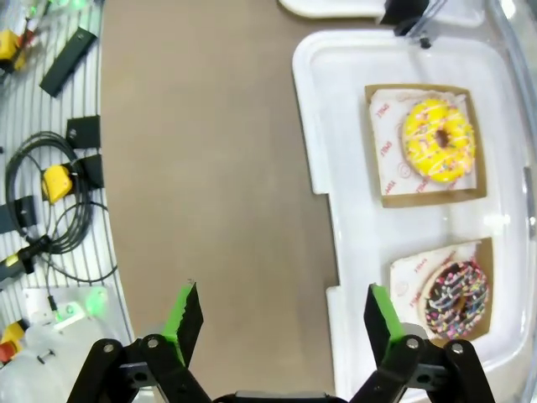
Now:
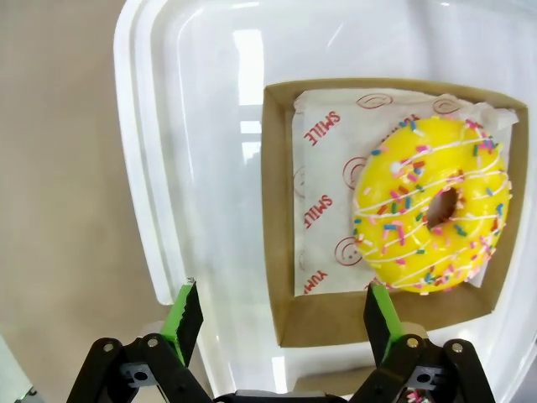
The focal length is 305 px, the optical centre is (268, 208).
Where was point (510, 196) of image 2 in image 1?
[472, 130]
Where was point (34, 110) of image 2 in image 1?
[220, 99]
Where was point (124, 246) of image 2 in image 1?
[281, 177]
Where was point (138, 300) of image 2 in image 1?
[285, 215]
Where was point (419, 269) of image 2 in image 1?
[438, 160]
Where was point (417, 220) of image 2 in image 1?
[432, 137]
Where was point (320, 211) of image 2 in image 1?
[387, 149]
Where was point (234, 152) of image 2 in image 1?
[346, 121]
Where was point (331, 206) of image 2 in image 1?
[392, 146]
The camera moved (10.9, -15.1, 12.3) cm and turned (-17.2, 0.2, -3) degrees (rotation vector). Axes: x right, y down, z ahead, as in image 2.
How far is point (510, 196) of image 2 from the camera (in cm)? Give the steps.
Same point in image 1: (472, 130)
Lens distortion: too large to triangulate
Depth by eye ≈ 13.0 cm
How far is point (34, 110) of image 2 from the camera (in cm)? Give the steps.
Same point in image 1: (220, 99)
Lens distortion: too large to triangulate
Depth by eye ≈ 15.2 cm
